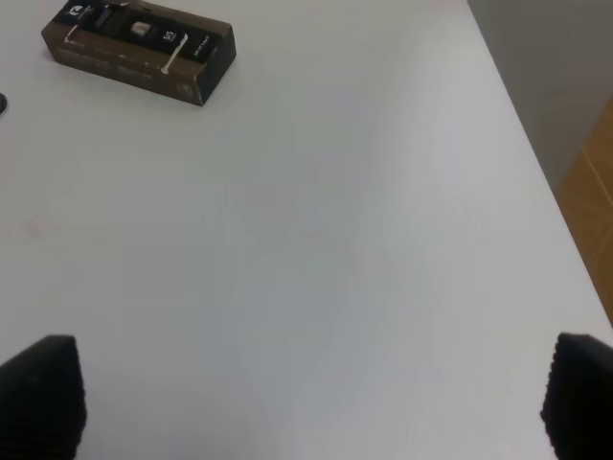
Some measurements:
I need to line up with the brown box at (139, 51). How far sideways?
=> left 13.9 cm
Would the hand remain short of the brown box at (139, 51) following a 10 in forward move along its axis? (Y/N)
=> Y
